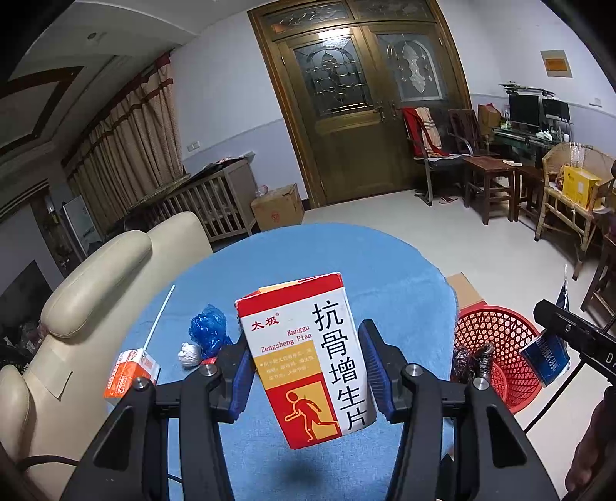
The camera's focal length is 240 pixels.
> checking depth order, the spot at pixel 349,163 or the spot at pixel 359,272 nearer the camera?
spot at pixel 359,272
> How far does the spot at pixel 458,147 lie from the point of view of this shot? Measure in meters. Number only.
2.01
> I want to know how far the spot at pixel 320,92 is from the camera. Measure in meters. Number only.
2.12
> Guess how far the spot at pixel 441,99 is from the lens. Measure in meters. Number only.
1.94
> Between the spot at pixel 441,99 and the spot at pixel 359,272, what's the distance? Measure in meters. Number only.
2.80
> The spot at pixel 472,254 and the spot at pixel 285,334: which of them is farther from the lens?
spot at pixel 472,254
> what's the real distance the spot at pixel 472,254 to the spot at pixel 458,147
Measure in meters. Number only.
1.51
